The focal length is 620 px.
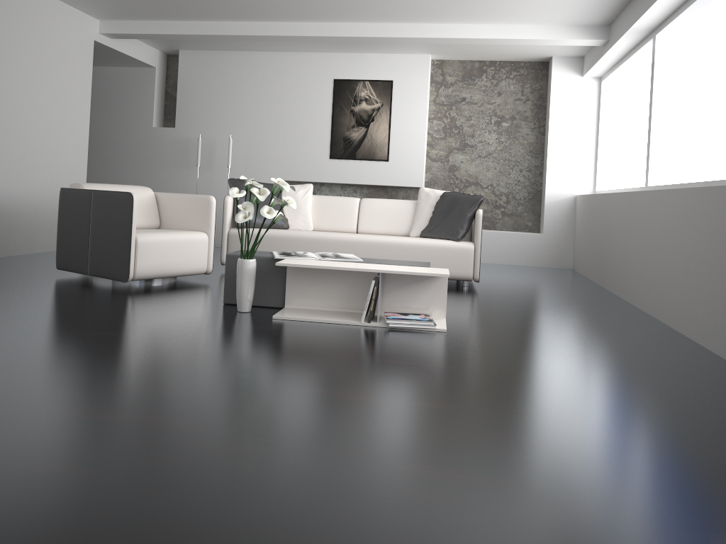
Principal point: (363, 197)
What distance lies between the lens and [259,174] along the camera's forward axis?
7948 millimetres

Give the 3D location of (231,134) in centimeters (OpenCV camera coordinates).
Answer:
(-169, -80, 801)

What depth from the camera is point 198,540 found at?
1.25 meters

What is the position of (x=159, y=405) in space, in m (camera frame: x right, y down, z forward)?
(-0.66, 0.67, 2.02)

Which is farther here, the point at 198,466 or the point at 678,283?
the point at 678,283

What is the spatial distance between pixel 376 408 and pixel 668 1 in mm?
3942

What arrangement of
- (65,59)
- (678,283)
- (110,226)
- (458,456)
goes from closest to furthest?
(458,456) < (678,283) < (110,226) < (65,59)

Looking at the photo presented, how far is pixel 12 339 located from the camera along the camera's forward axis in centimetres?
274

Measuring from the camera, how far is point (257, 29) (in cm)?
659

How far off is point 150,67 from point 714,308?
7134 mm

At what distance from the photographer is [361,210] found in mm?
5913

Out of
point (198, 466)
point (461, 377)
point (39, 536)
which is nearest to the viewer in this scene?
point (39, 536)

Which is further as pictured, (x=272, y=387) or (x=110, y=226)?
(x=110, y=226)

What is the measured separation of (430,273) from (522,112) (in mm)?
4832

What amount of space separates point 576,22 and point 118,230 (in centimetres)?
452

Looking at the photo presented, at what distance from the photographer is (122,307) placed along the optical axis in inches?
141

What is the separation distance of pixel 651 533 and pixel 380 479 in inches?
24.6

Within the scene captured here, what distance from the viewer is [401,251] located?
5.25 m

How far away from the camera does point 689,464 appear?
1772 millimetres

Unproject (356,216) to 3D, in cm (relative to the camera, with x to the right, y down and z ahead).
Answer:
(-6, 18, 590)

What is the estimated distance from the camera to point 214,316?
11.4ft

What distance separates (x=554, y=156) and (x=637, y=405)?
5400 millimetres
